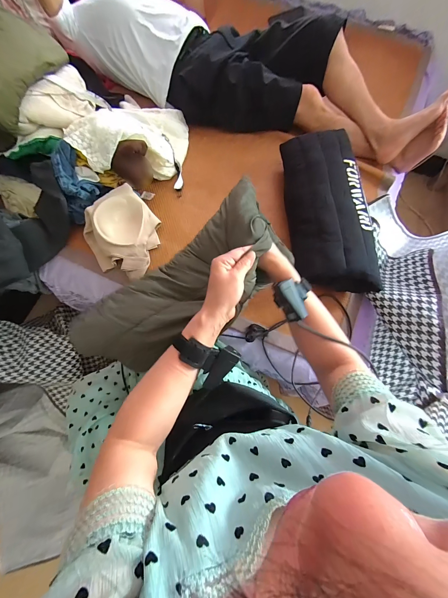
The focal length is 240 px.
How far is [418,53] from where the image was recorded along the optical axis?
0.903 m

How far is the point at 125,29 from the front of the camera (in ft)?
2.490

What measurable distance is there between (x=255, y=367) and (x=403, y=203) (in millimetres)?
1486

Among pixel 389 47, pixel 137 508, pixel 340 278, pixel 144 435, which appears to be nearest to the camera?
pixel 137 508

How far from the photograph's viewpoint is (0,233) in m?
0.618

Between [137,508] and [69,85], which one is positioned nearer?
[137,508]

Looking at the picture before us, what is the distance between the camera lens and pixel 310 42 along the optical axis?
724mm

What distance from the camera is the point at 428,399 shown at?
504mm

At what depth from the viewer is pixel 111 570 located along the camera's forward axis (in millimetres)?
177

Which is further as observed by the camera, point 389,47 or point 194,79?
point 389,47

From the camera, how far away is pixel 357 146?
791 mm

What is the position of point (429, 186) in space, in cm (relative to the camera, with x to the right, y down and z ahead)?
(115.0, -63.1, 131.9)

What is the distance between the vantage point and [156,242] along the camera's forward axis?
0.688 metres

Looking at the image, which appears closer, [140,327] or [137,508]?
[137,508]

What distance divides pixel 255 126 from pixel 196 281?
0.683 m

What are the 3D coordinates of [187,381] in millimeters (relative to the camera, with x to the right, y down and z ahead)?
(-54, 121, 347)

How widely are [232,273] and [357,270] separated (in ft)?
1.251

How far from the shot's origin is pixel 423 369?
538mm

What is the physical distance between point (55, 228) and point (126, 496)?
2.310ft

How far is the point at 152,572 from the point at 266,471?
0.135m

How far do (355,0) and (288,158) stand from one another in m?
0.885

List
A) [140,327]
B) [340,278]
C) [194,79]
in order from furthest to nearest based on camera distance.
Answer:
1. [194,79]
2. [340,278]
3. [140,327]

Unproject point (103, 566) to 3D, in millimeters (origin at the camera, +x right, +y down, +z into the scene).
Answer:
(-91, 203, 179)
